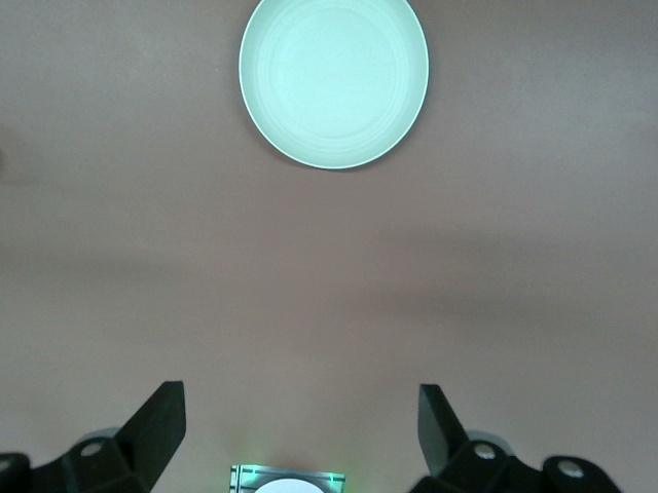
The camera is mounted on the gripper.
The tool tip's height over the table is 39.4 centimetres.
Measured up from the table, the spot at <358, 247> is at 0.0 centimetres.
